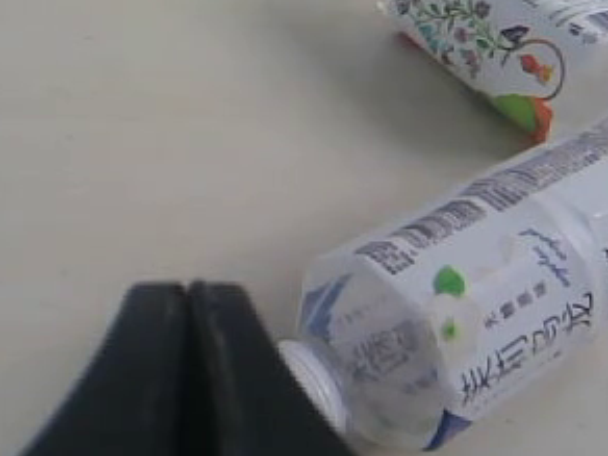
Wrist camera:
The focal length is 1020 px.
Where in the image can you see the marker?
I can't see the marker here.
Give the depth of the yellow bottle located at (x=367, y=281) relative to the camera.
This photo doesn't show any yellow bottle.
